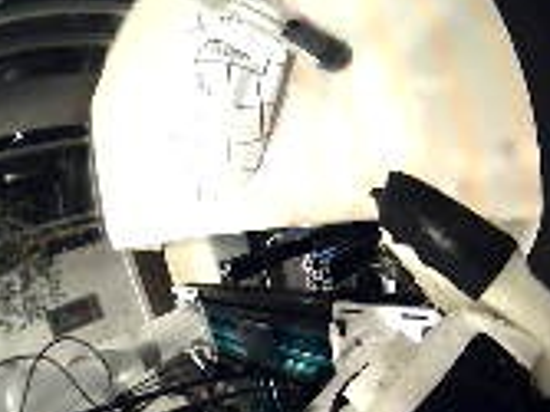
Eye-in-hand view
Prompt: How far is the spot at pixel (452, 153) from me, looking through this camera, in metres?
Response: About 0.239 m.

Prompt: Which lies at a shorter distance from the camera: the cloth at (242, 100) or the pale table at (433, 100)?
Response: The pale table.

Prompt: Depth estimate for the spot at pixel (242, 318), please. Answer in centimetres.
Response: About 41.0 cm.

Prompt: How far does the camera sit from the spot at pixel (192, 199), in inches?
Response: About 23.1 in.

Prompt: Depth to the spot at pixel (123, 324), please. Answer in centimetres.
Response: About 247.9 cm.

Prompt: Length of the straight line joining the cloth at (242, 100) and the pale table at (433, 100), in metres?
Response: About 0.251 m.

